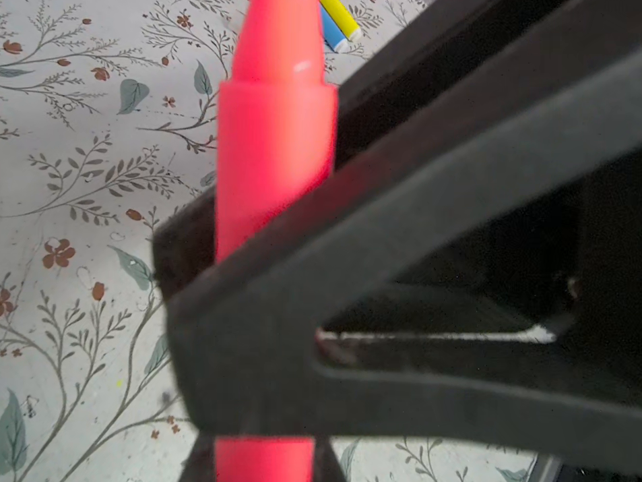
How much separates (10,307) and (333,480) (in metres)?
0.207

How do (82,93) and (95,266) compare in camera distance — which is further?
(82,93)

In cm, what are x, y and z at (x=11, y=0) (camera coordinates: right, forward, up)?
(-21.4, 27.7, 15.6)

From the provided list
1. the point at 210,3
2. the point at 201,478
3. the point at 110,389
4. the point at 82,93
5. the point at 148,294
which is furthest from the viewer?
the point at 210,3

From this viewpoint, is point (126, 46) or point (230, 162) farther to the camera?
point (126, 46)

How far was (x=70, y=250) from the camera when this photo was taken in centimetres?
23.8

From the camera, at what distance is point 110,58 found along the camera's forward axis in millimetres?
302

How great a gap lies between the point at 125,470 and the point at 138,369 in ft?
0.141

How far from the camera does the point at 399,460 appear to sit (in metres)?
0.296

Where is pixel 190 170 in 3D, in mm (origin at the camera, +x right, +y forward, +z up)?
(-91, 299, 46)

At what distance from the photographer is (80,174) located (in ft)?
0.843

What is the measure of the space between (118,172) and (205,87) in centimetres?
10.5

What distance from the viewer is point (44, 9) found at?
28.8cm

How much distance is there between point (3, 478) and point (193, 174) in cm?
18.3

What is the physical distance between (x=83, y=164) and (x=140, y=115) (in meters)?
0.055

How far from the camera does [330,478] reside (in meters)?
0.078

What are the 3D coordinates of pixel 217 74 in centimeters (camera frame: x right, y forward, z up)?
(-8.5, 34.8, 12.6)

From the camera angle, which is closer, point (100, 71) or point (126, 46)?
point (100, 71)

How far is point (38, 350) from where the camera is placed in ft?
0.698

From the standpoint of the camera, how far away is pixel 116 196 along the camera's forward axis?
0.864 feet

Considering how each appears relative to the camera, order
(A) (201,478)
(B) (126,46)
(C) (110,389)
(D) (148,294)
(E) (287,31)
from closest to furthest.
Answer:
1. (E) (287,31)
2. (A) (201,478)
3. (C) (110,389)
4. (D) (148,294)
5. (B) (126,46)

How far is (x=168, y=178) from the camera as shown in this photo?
28.8 centimetres

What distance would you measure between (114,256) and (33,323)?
0.171ft
